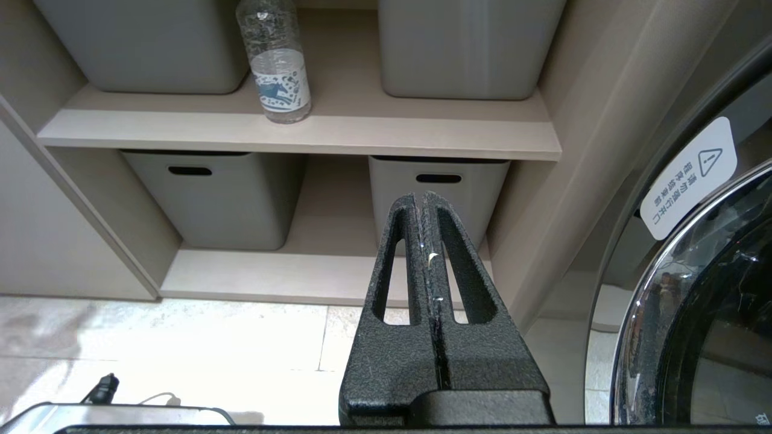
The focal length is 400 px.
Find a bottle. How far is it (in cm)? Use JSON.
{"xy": [280, 95], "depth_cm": 53.0}
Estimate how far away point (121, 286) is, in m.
0.81
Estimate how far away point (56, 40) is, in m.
0.57
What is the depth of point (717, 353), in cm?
31.1
